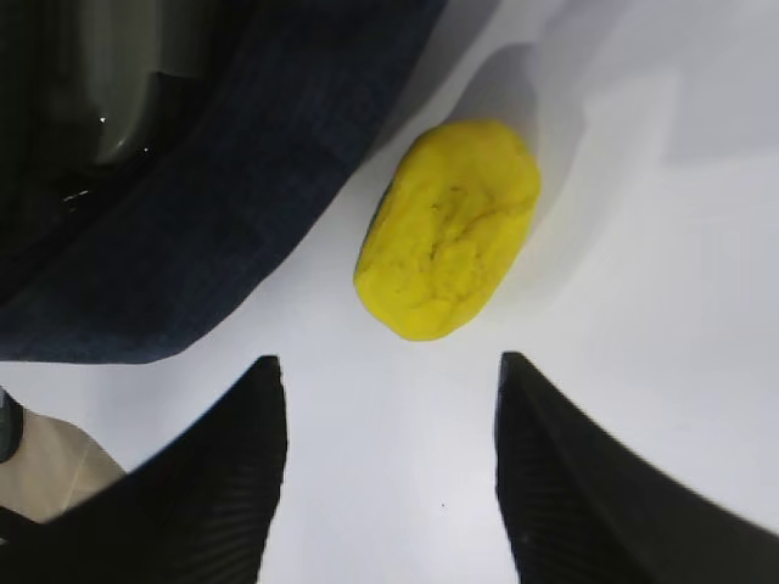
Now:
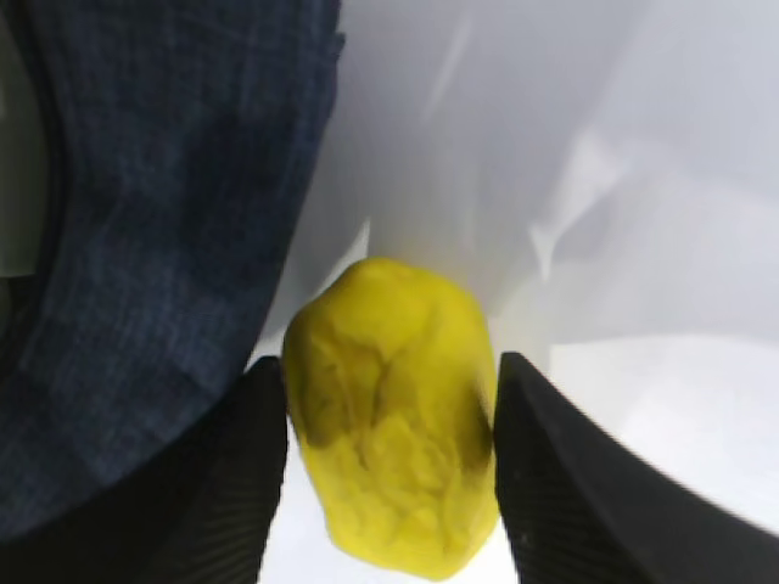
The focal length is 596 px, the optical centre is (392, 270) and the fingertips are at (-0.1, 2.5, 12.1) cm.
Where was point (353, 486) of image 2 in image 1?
[415, 263]
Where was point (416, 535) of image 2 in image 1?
[431, 312]
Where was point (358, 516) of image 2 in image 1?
[404, 281]
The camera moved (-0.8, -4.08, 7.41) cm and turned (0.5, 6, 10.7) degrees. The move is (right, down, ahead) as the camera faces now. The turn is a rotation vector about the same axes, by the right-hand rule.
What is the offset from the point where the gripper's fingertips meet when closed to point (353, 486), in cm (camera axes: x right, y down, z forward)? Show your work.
Match in image 1: (415, 263)
Lens distortion: small
Without the rotation = (415, 263) rotated by (-0.5, -6, -10.7) degrees = (352, 270)
Shift in y = 270 − 486 = -216 px
Pixels from centre = 270 − 270 = 0 px
Depth = (focal length × move down − pixels from centre × move ahead) / shift = (596 × (-4.08) − 0 × 7.41) / (-216) = (-2431.68 − 0) / (-216) = -2431.68 / (-216) = 11.3 cm
Right of the camera = (x − centre x) × depth / focal length = (353 − 392) × 11.3 / 596 = -0.7 cm
Down from the camera = (y − centre y) × depth / focal length = (486 − 270) × 11.3 / 596 = 4.1 cm
From the fingertips = (right, down, depth) − fingertips = (-0.7, 4.1, 11.3) − (-0.1, 2.5, 12.1) = (-0.6, 1.6, -0.8) cm
Is that point where the fingertips would close? yes
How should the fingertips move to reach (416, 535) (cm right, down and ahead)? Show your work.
Match in image 1: (431, 312)
Lens distortion: small
Without the rotation = (431, 312) rotated by (-0.5, -6, -10.7) degrees = (376, 315)
Shift in y = 315 − 535 = -220 px
Pixels from centre = 315 − 270 = 45 px
Depth = (focal length × move down − pixels from centre × move ahead) / shift = (596 × (-4.08) − 45 × 7.41) / (-220) = (-2431.68 − 333.45) / (-220) = -2765.13 / (-220) = 12.6 cm
Right of the camera = (x − centre x) × depth / focal length = (416 − 392) × 12.6 / 596 = 0.5 cm
Down from the camera = (y − centre y) × depth / focal length = (535 − 270) × 12.6 / 596 = 5.6 cm
From the fingertips = (right, down, depth) − fingertips = (0.5, 5.6, 12.6) − (-0.1, 2.5, 12.1) = (0.6, 3.1, 0.5) cm
Is that point where the fingertips would close? no
